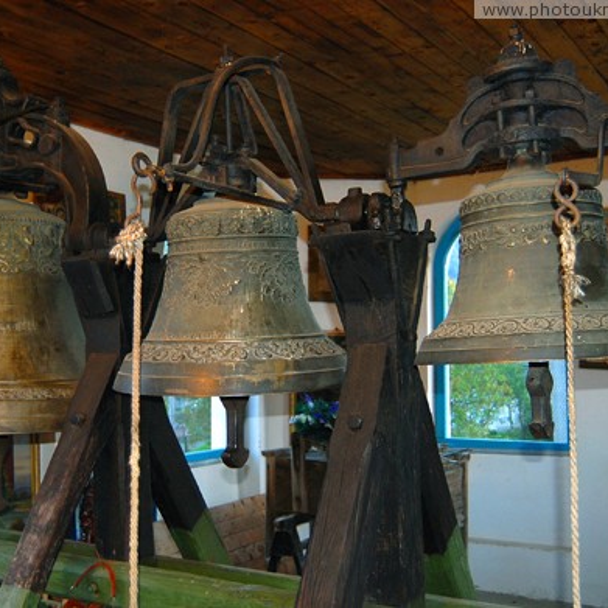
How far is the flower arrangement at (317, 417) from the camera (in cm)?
484.8
